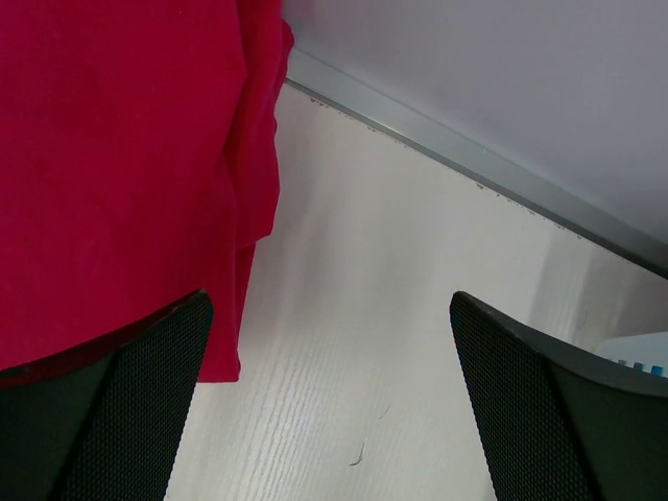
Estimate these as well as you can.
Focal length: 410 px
Input: How far is the rail near (459,146) from me, looking through this camera?
Output: 298 millimetres
Input: How far is the surface at (448,220) from me, looking through this camera?
Output: 282 millimetres
Input: How far is the surface at (360,412) from me, looking through this camera?
Output: 256 millimetres
Input: How far is the surface at (357,377) from me, looking through this camera?
Output: 257 millimetres
Input: How far is the surface at (367,84) from me, looking through this camera?
Output: 279 millimetres
Input: How far is the surface at (234,436) from me, looking through this camera?
Output: 234 millimetres
